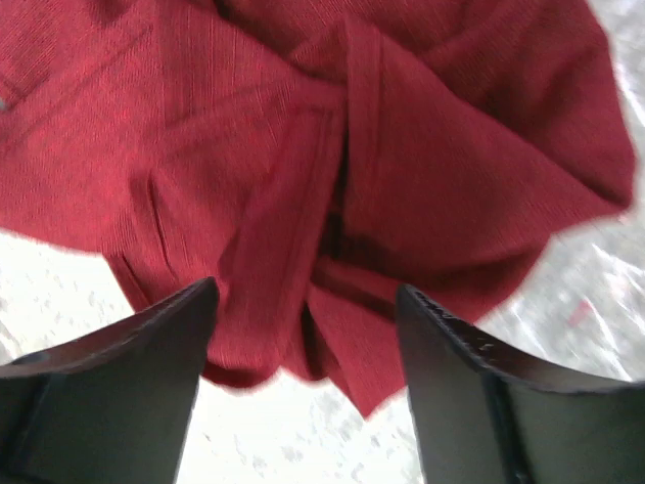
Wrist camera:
> What depth does the camera see the surface at (493, 349) at? Tell me briefly.
0.09 meters, roughly.
> From where this photo was taken, how far away is the surface at (573, 173)? Answer in a sentence.
The camera is 0.12 meters from the surface at (573, 173).
> For the log: distance between the surface at (573, 173) and the surface at (359, 348)? Tell me briefly.
Somewhere around 0.10 meters.
